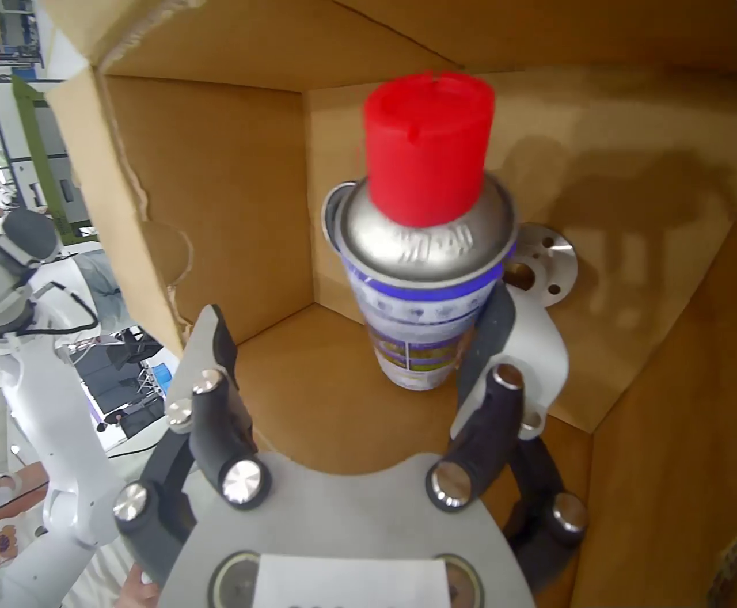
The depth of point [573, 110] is 13.0 cm.
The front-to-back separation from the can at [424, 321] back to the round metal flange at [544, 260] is 5.7 cm.
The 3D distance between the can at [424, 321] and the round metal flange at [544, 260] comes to 10.9 cm.
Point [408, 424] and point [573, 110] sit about 21.6 cm from each other.
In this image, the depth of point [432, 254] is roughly 8.4 cm.
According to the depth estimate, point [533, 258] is 16.1 cm from the camera.
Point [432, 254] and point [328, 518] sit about 7.1 cm from each other.
